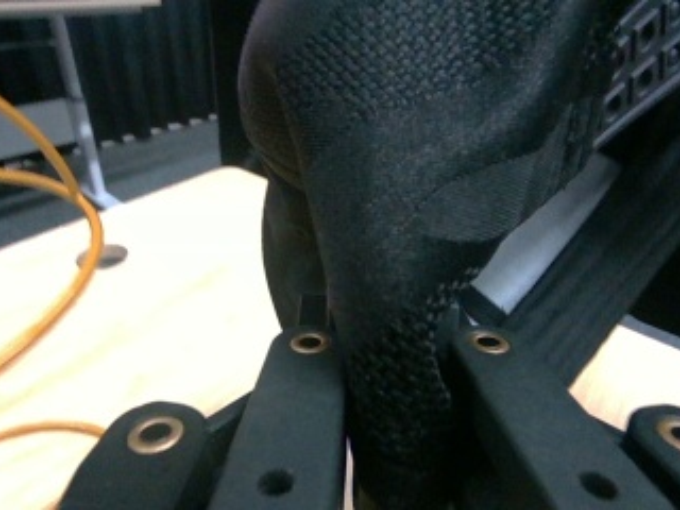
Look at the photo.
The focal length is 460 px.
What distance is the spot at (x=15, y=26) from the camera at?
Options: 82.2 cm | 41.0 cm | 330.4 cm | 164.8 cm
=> 164.8 cm
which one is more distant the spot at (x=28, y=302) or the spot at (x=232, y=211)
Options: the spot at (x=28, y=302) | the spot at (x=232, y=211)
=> the spot at (x=232, y=211)
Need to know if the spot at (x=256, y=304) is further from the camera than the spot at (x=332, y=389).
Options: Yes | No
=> Yes
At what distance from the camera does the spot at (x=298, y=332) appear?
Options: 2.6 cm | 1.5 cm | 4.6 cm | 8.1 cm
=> 8.1 cm
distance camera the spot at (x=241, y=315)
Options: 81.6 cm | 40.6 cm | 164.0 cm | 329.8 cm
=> 40.6 cm
